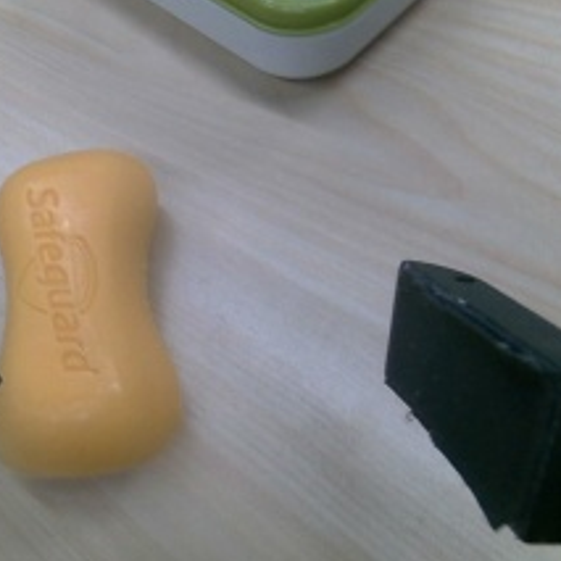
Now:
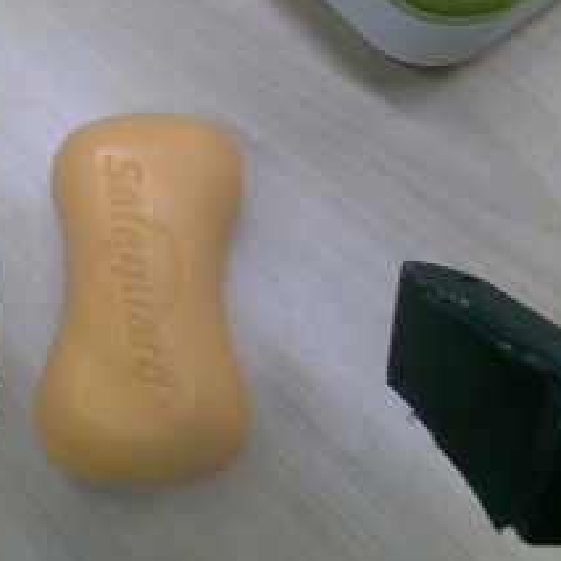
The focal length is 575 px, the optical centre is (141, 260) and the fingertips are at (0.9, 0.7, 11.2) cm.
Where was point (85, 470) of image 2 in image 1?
[34, 466]
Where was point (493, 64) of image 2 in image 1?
[373, 68]
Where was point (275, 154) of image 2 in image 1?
[192, 174]
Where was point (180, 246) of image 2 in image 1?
[95, 251]
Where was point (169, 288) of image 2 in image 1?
[88, 287]
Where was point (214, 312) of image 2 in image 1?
[137, 308]
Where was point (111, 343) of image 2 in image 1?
[41, 342]
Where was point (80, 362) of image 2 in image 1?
[16, 363]
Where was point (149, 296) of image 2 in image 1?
[71, 297]
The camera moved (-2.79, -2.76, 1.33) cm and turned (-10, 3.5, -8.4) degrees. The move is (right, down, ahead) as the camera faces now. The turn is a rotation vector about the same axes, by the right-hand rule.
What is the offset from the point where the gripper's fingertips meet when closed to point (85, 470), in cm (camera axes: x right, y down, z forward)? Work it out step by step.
In image 1: (34, 466)
Lens distortion: small
Without the rotation = (34, 466) rotated by (10, -3.5, 8.4) degrees = (-18, 341)
Shift in y = 341 − 470 = -129 px
Pixels from centre = 341 − 260 = 81 px
Depth = (focal length × move down − pixels from centre × move ahead) / shift = (575 × (-2.76) − 81 × 1.33) / (-129) = (-1587 − 107.73) / (-129) = -1694.73 / (-129) = 13.1 cm
Right of the camera = (x − centre x) × depth / focal length = (85 − 141) × 13.1 / 575 = -1.3 cm
Down from the camera = (y − centre y) × depth / focal length = (470 − 260) × 13.1 / 575 = 4.8 cm
Offset = (right, down, depth) − fingertips = (-1.3, 4.8, 13.1) − (0.9, 0.7, 11.2) = (-2.2, 4.1, 1.9) cm
Between the fingers? no
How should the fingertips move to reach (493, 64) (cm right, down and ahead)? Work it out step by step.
In image 1: (373, 68)
Lens distortion: small
Without the rotation = (373, 68) rotated by (10, -3.5, 8.4) degrees = (382, -8)
Shift in x = 382 − 493 = -111 px
Pixels from centre = 382 − 141 = 241 px
Depth = (focal length × move right − pixels from centre × move ahead) / shift = (575 × (-2.79) − 241 × 1.33) / (-111) = (-1604.25 − 320.53) / (-111) = -1924.78 / (-111) = 17.3 cm
Right of the camera ≈ 10.7 cm
Down from the camera ≈ -6.0 cm
Offset = (right, down, depth) − fingertips = (10.7, -6.0, 17.3) − (0.9, 0.7, 11.2) = (9.8, -6.7, 6.1) cm
Between the fingers? no
